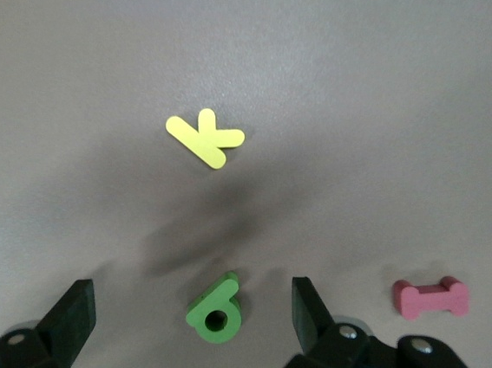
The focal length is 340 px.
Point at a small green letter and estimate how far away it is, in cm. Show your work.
Position in the image: (215, 312)
Edges: (205, 291), (238, 329)
Span in the image = sqrt((238 - 205)**2 + (329 - 291)**2) = 50 px
Real span ~ 2.5 cm
Distance from the camera = focal length * real span / span in the image = 340 * 2.5 / 50 = 17.0 cm
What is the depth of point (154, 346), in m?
0.173
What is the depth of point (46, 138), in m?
0.165
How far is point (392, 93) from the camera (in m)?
0.160
